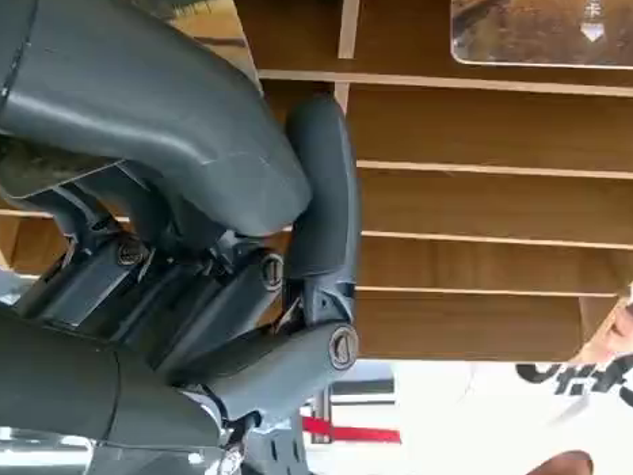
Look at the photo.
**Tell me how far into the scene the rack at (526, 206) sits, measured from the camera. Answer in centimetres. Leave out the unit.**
20.3

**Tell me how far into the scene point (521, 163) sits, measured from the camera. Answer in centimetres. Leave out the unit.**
18.2

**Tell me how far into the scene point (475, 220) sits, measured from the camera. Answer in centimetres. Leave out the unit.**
20.2

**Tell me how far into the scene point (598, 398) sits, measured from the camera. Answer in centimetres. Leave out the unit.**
74.2

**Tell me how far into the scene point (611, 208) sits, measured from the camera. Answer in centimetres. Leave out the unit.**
20.2

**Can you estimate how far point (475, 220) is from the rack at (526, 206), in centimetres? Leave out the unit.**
1.9

